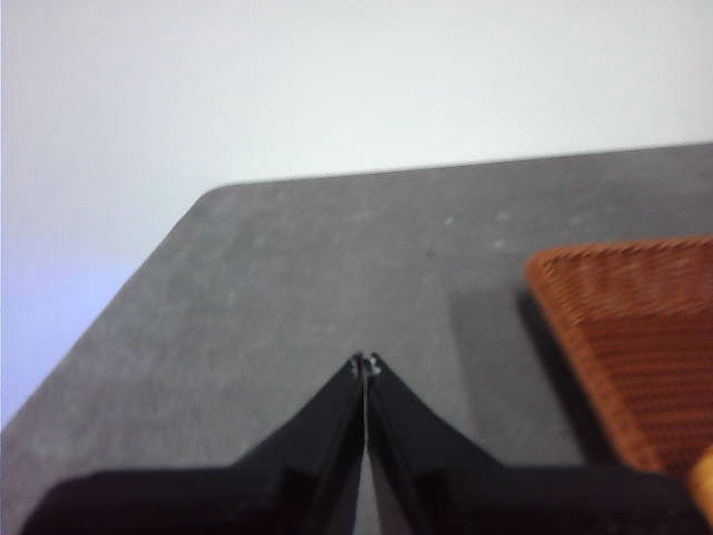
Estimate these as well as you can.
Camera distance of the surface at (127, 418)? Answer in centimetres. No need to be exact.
38 cm

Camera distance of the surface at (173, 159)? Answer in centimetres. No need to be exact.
76 cm

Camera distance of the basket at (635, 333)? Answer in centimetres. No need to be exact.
39 cm

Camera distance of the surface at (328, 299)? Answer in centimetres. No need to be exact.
49 cm

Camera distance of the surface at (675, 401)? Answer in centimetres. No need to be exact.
33 cm

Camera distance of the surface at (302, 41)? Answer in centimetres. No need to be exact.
69 cm

